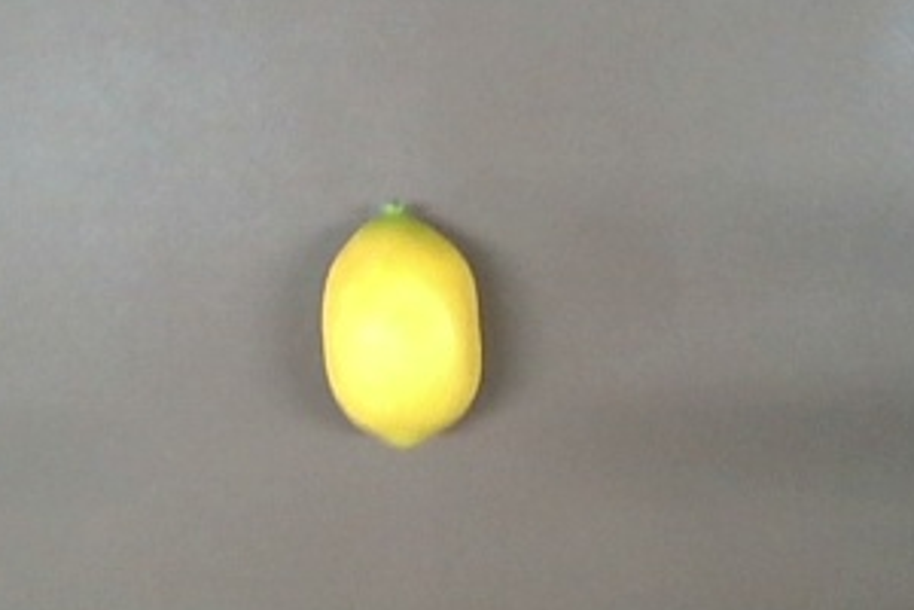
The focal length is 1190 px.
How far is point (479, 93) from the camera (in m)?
0.483
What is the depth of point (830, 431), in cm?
48.7
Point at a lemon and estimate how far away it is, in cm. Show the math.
Pixel: (400, 300)
Opposite edges: (402, 208), (402, 446)
Span in pixels = 446 - 208 = 238 px
Physical span ~ 9.3 cm
Distance from the camera = focal length * physical span / span in pixels = 1190 * 9.3 / 238 = 46.5 cm
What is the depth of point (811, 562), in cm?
49.2
